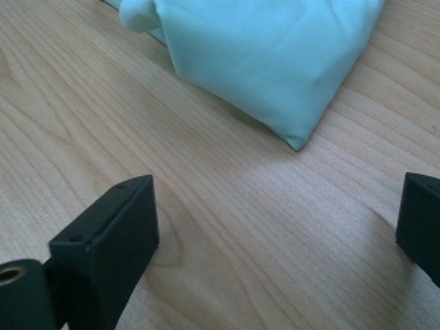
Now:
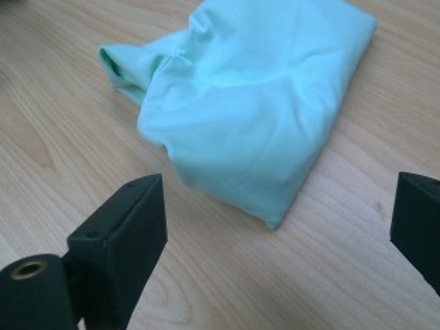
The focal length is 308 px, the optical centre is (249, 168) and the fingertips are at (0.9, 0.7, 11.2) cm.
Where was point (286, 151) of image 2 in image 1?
[319, 39]
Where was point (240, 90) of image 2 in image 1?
out of view
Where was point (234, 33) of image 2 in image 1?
out of view
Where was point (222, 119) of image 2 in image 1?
out of view
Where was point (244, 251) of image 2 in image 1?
[257, 177]
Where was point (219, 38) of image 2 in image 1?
out of view
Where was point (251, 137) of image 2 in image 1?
[273, 14]
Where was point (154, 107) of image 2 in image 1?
out of view
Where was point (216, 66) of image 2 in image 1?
out of view
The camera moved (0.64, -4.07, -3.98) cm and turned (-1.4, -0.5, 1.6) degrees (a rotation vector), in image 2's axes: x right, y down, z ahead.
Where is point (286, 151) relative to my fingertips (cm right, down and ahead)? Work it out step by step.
Match in image 1: (319, 39)
Lens distortion: small
Without the rotation = (319, 39) rotated by (1.4, 0.5, -1.6) degrees = (319, 28)
Parallax in y = 28 − 151 = -123 px
Pixels from centre = 28 − 168 = -140 px
Depth = (focal length × move down − pixels from centre × move ahead) / parallax = (308 × (-4.07) − (-140) × (-3.98)) / (-123) = (-1253.56 − 557.2) / (-123) = -1810.76 / (-123) = 14.7 cm
Right of the camera = (x − centre x) × depth / focal length = (286 − 249) × 14.7 / 308 = 1.8 cm
Down from the camera = (y − centre y) × depth / focal length = (151 − 168) × 14.7 / 308 = -0.8 cm
Offset = (right, down, depth) − fingertips = (1.8, -0.8, 14.7) − (0.9, 0.7, 11.2) = (0.9, -1.5, 3.5) cm
Between the fingers? no
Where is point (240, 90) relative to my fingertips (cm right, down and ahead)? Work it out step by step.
Match in image 1: out of view, so can't triangulate
Depth by eye ≈ 16.0 cm
Right of the camera = (x − centre x) × depth / focal length = (240 − 249) × 16.0 / 308 = -0.5 cm
Down from the camera = (y − centre y) × depth / focal length = (90 − 168) × 16.0 / 308 = -4.1 cm
Offset = (right, down, depth) − fingertips = (-0.5, -4.1, 16.0) − (0.9, 0.7, 11.2) = (-1.4, -4.8, 4.8) cm
Between the fingers? no
